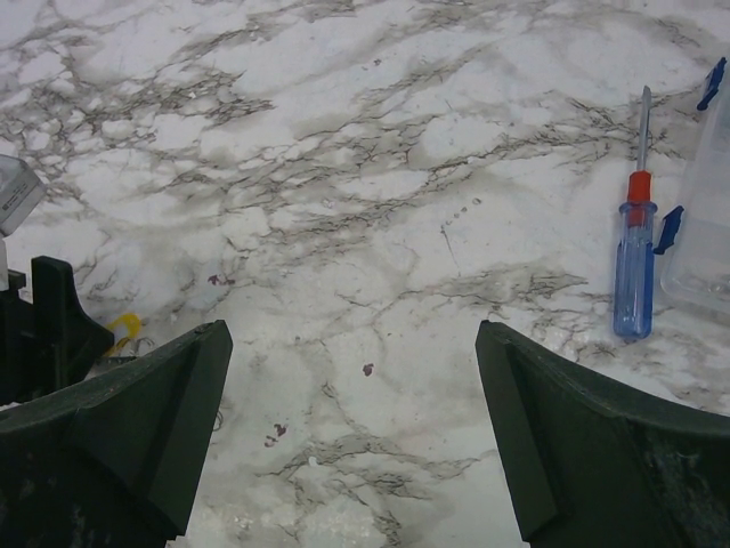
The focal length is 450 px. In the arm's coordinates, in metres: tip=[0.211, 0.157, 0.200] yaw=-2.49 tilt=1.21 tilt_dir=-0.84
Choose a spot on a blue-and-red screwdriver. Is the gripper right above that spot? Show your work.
Blue-and-red screwdriver: pixel (633, 263)
Spot straight below the gripper: (414, 386)
Gap right in the image ≈ 0.155 m
Gap up in the image ≈ 0.075 m
Image right, in the arm's axes = (cos(yaw), sin(yaw)) = (cos(-2.49), sin(-2.49)) = (-0.795, -0.606)
Image up, in the arm's axes = (-sin(yaw), cos(yaw)) = (0.606, -0.795)
Move = gap right × image right + gap up × image up = 0.155 × (-0.795, -0.606) + 0.075 × (0.606, -0.795) = (-0.078, -0.154) m
Target = tip + move = (0.211, 0.157) + (-0.078, -0.154) = (0.133, 0.003) m
Distance to move = √((-0.078)² + (-0.154)²) = 0.173 m
Lined up (within 0.02 m)? 0.173 ≥ 0.02, so no
